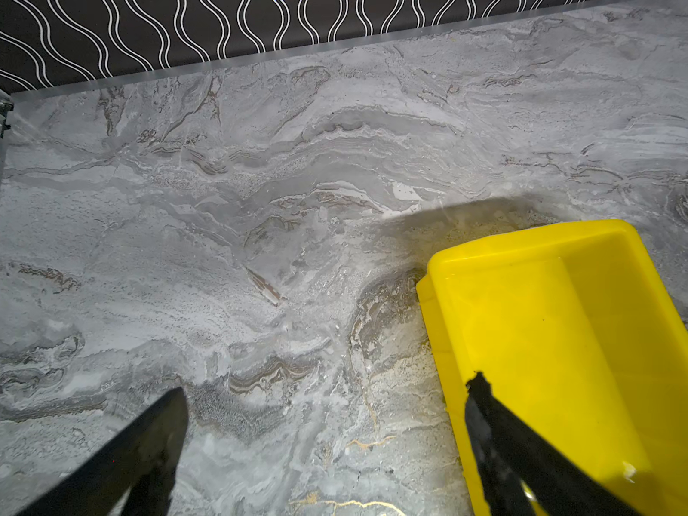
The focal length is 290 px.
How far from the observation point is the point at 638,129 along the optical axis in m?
0.37

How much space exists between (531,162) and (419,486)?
346 mm

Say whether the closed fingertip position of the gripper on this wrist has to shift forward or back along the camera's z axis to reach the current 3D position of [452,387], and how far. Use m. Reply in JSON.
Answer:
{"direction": "forward", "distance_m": 0.154}

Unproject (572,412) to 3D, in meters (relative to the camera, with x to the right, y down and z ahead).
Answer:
(0.209, 0.132, 0.281)

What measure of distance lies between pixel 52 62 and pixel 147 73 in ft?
0.38

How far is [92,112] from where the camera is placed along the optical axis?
13.91 inches

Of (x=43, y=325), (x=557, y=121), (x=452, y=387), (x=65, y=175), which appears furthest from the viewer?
(x=557, y=121)

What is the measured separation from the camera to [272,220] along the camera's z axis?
0.32 m

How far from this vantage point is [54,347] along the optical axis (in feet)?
0.90

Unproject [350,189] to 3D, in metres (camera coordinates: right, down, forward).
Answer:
(0.006, -0.075, 0.335)

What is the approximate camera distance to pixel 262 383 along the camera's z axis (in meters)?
0.28

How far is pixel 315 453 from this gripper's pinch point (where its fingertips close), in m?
0.20

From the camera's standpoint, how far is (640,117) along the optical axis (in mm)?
374

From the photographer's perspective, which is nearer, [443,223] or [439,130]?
[443,223]

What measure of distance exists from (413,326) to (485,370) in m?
0.08

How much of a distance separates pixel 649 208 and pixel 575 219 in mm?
83

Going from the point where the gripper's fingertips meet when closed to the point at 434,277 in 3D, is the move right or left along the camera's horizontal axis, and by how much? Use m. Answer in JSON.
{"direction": "right", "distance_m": 0.075}

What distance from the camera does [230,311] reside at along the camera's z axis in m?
0.29

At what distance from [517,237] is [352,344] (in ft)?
0.56

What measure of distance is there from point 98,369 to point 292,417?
7.63 inches

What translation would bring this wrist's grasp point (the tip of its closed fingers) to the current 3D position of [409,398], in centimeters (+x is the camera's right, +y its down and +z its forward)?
(6.5, 7.5, 18.0)

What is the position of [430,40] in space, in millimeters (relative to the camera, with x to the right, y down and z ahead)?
(122, -288, 405)

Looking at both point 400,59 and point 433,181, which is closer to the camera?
point 433,181

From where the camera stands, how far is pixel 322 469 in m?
0.26

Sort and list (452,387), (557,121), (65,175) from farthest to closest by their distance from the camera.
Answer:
1. (557,121)
2. (65,175)
3. (452,387)

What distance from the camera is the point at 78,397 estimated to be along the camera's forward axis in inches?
10.41

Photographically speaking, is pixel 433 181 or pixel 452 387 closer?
pixel 452 387
